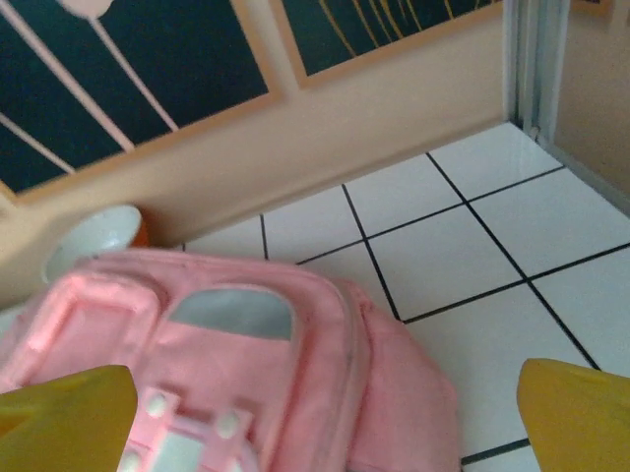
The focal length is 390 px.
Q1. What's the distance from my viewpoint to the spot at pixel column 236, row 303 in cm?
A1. 27.2 cm

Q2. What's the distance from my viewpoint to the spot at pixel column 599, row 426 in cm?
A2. 6.7 cm

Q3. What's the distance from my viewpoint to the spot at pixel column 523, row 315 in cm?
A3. 27.3 cm

